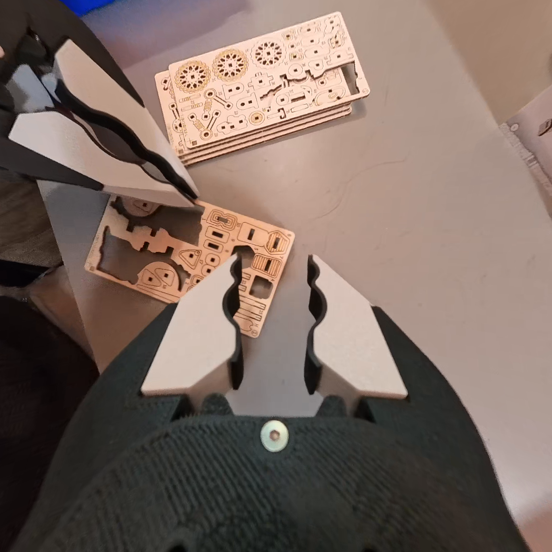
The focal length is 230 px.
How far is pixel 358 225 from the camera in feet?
0.640

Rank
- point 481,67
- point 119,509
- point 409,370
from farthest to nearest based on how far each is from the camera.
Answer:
point 481,67, point 409,370, point 119,509

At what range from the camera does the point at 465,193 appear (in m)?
0.192

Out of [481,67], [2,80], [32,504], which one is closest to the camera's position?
[2,80]

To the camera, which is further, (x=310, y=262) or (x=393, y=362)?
(x=310, y=262)

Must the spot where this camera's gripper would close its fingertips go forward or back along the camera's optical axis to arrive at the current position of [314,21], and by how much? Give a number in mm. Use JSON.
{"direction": "forward", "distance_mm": 59}

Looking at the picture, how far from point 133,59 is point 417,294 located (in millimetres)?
351

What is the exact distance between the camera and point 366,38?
0.220m

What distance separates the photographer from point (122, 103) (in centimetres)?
14.2

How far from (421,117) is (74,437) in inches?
11.46

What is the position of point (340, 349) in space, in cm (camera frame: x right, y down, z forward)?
(2.1, 2.4, 7.4)

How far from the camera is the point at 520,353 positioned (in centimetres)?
17.2

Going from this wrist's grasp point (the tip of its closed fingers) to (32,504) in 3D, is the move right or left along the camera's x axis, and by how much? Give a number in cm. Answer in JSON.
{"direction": "left", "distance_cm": 18.0}

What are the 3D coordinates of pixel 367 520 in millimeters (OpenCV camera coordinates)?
(16, 41, 39)

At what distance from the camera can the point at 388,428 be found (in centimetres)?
5.5

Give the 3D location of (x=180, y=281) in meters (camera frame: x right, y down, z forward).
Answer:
(-0.082, 0.005, 0.200)

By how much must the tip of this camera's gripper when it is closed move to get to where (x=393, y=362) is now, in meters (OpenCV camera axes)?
(0.035, 0.041, -0.083)

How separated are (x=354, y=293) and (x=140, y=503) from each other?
0.088m

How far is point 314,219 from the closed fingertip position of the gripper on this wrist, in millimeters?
66

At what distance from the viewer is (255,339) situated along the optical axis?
0.188 meters

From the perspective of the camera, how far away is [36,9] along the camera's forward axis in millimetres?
113

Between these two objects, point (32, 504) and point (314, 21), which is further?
point (314, 21)

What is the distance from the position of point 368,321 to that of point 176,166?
0.166 metres

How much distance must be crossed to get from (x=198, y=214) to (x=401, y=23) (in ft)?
0.865

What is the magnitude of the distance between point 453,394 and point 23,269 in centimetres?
59.2

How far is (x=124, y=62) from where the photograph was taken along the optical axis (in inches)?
9.27
